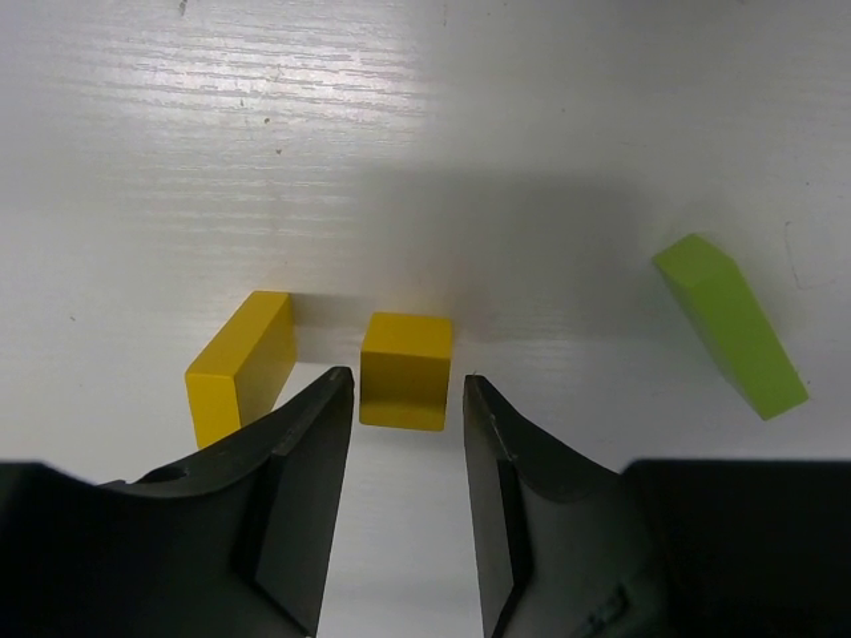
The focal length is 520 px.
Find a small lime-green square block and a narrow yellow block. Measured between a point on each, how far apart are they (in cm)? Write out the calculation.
Small lime-green square block: at (708, 285), depth ≈ 12.9 cm
Narrow yellow block: at (237, 375), depth ≈ 12.1 cm
Gap in the image plane ≈ 11.6 cm
Depth gap = 12.9 - 12.1 = 0.8 cm
Straight-line distance = sqrt(gap in the image plane^2 + depth gap^2) = sqrt(11.6^2 + 0.8^2) = 11.6 cm
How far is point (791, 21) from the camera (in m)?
0.12
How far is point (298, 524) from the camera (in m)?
0.09
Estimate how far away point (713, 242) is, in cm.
14.9
